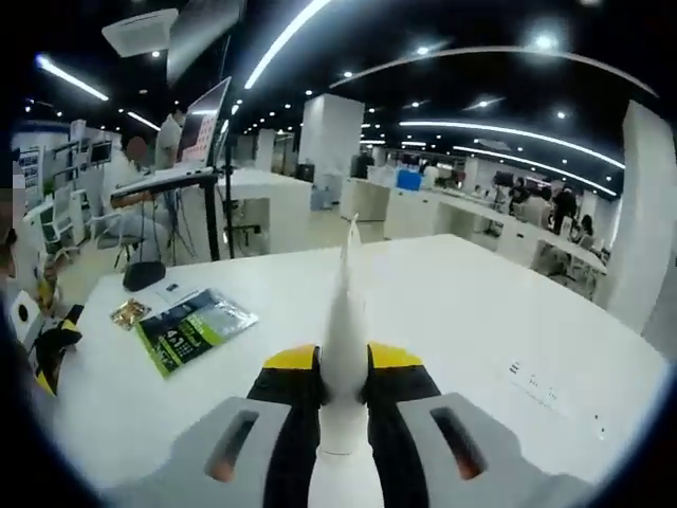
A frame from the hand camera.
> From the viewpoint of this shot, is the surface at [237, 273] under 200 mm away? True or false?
False
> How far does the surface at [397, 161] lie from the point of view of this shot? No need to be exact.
453 cm or so.
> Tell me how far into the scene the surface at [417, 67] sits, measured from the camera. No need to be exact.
It's 242 cm away.
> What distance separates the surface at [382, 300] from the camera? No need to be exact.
I'd say 38 cm.
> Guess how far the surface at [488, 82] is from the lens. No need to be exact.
Roughly 208 cm.
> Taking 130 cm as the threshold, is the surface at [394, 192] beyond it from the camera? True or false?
True
